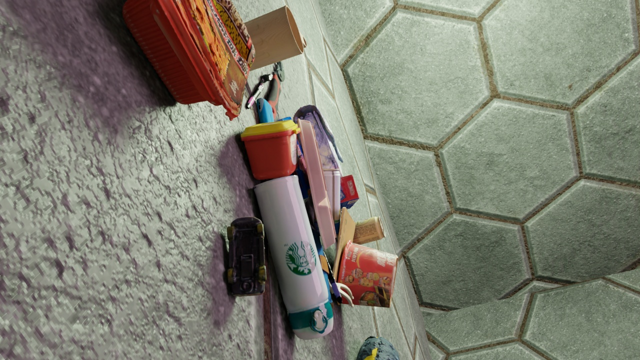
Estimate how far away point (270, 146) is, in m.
0.65
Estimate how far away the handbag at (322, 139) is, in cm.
102.4
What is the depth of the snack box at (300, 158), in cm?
89.6
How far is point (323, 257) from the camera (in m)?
0.83
